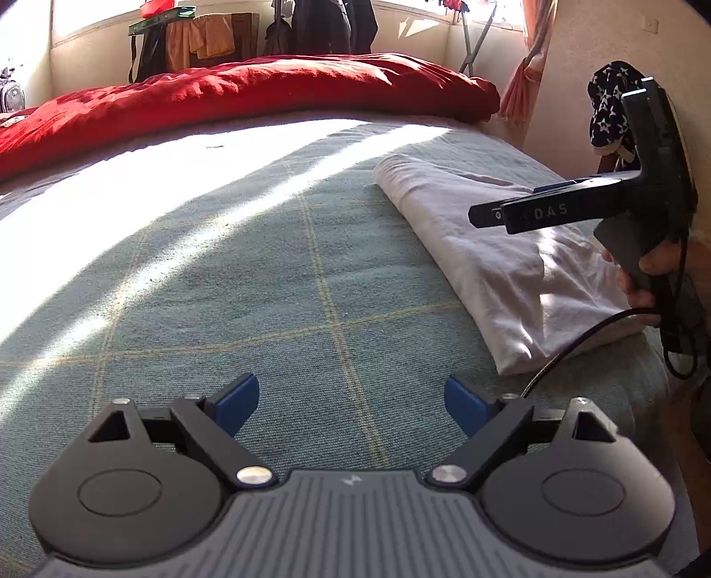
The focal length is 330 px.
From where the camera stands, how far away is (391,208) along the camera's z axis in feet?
1.069

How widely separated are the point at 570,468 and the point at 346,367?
0.145 m

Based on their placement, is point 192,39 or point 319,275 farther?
point 192,39

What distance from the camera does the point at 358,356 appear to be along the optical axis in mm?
196

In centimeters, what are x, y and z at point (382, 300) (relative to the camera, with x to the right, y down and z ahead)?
(2.1, 0.0, 23.0)

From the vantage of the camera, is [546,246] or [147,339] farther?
[546,246]

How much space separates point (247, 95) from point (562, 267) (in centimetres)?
64.9

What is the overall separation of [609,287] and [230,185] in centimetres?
42.2

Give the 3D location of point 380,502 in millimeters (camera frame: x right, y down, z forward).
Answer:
(5, 37, 53)

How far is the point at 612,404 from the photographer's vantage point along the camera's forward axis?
18.4cm

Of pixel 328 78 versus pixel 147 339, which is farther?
pixel 328 78

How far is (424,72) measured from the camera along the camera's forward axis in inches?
27.88

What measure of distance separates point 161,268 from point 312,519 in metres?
0.244

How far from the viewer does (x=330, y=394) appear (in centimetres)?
17.5

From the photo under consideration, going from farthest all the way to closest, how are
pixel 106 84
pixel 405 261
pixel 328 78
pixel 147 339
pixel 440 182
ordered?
pixel 106 84 → pixel 328 78 → pixel 440 182 → pixel 405 261 → pixel 147 339

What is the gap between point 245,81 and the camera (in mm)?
565

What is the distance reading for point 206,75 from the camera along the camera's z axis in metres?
0.568

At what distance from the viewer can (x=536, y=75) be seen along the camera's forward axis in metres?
1.359

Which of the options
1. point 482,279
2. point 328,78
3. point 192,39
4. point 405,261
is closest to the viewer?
point 482,279

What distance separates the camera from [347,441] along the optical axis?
157 mm

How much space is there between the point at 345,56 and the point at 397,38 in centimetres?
169.5

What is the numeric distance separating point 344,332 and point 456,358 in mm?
73

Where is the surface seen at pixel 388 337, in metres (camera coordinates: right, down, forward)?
(0.023, 0.023, 0.208)
